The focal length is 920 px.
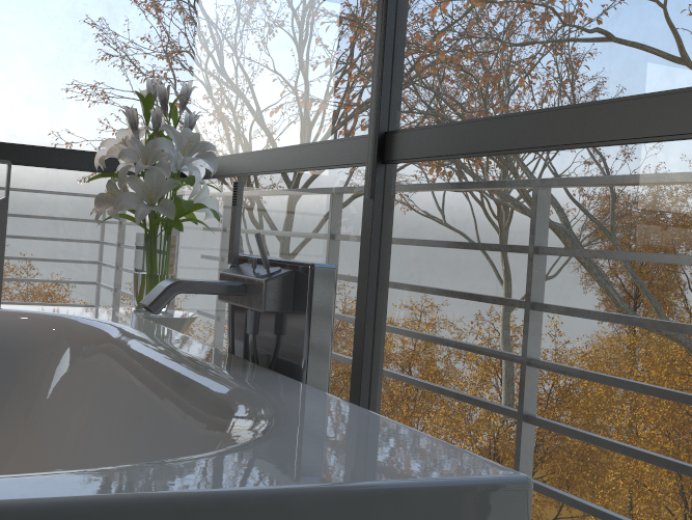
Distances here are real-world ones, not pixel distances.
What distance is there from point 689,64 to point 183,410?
10.5m

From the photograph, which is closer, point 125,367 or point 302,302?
point 302,302

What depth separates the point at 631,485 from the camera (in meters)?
34.4

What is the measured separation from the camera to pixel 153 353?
1.97 m

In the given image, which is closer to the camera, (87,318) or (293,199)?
(87,318)

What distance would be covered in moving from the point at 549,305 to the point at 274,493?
12.8ft

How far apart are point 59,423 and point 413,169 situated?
6.93 ft

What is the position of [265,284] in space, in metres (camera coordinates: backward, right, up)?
(-1.80, -0.16, -0.05)

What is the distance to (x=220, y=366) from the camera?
177 centimetres

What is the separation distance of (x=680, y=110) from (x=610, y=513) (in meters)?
2.96

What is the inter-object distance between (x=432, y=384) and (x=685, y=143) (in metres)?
2.28

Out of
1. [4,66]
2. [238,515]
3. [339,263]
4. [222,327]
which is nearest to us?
[238,515]

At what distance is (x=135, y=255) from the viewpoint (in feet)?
9.84

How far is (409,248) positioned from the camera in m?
3.89

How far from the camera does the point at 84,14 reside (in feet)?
21.3

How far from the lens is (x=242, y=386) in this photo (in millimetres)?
1578

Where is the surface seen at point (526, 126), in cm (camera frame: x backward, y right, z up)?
(-208, 40, 30)

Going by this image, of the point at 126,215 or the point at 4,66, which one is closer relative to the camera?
the point at 126,215

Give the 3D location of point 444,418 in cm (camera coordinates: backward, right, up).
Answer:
(-4880, 510, -825)

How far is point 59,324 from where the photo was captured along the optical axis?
2.45m

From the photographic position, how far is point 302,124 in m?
21.0

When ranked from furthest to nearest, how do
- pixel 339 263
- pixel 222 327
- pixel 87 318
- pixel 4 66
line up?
pixel 222 327 > pixel 4 66 > pixel 339 263 > pixel 87 318

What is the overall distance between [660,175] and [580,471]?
48490 millimetres
